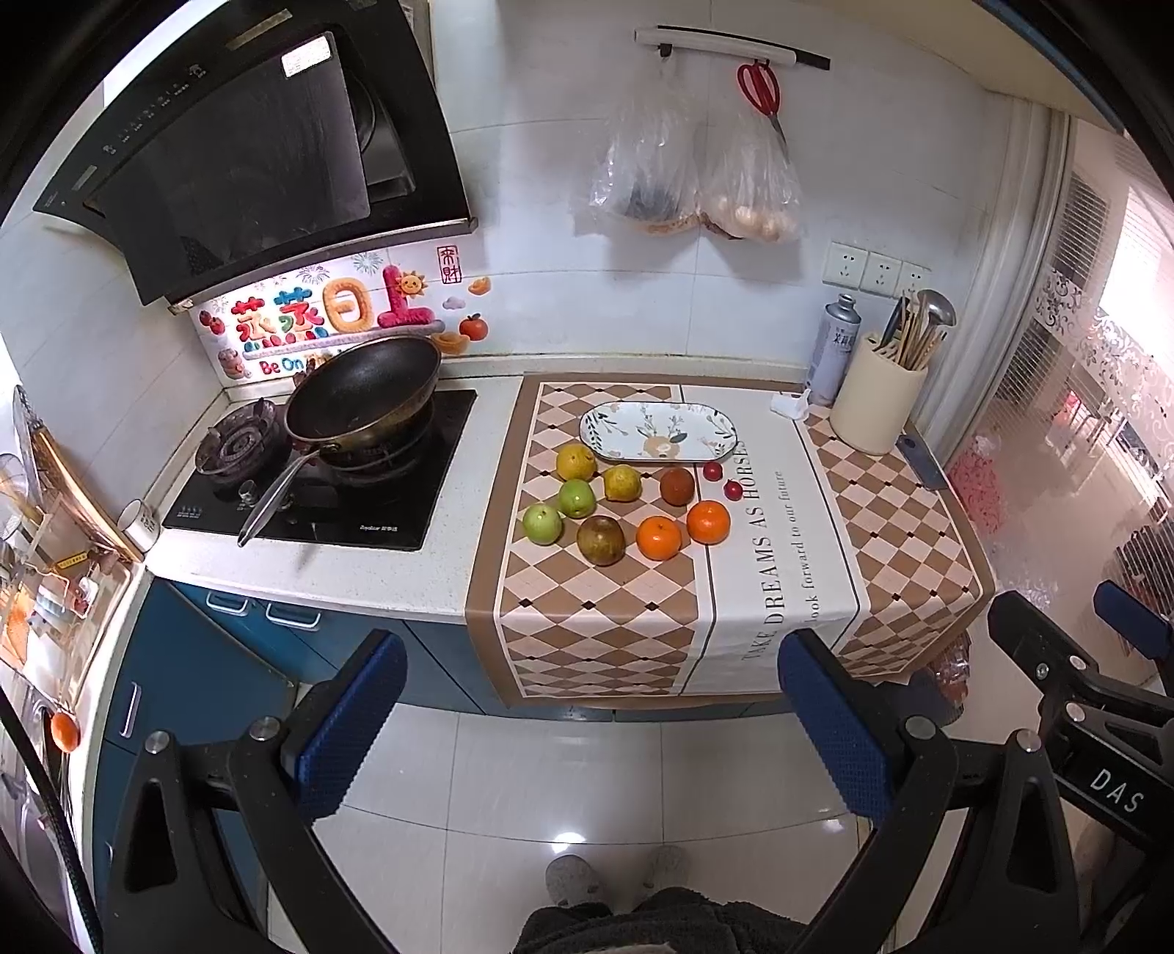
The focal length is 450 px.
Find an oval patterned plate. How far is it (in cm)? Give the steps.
Position in the image: (633, 432)
Endpoints: (579, 430), (735, 434)
Span in pixels = √((735 - 579)² + (434 - 430)²) = 156 px
Real span ≈ 28.1 cm
Distance = focal length × real span / span in pixels = 450 × 28.1 / 156 = 81.1 cm
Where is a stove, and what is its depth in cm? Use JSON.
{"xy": [368, 498], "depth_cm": 71.0}
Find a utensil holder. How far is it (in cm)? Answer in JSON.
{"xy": [874, 402], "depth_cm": 69.8}
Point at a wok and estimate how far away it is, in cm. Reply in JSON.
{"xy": [352, 402], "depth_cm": 78.4}
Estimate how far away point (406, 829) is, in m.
0.94
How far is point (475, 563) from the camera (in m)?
0.63
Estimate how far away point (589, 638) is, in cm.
59.6
